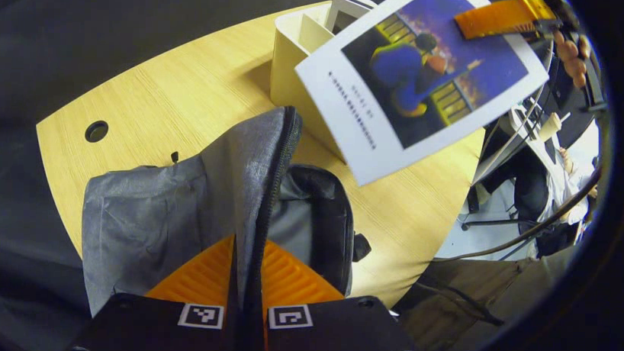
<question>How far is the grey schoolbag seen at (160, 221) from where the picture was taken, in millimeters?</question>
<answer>Somewhere near 277mm.</answer>
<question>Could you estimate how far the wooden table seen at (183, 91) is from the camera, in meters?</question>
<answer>Approximately 0.417m.</answer>
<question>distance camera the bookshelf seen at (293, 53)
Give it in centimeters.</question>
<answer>About 32.6cm.</answer>
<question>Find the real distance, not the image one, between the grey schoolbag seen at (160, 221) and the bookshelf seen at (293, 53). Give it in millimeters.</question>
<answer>340mm</answer>
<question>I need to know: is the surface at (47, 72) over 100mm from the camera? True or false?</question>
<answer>True.</answer>
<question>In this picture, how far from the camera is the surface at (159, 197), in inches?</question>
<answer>Estimated at 11.4in.</answer>
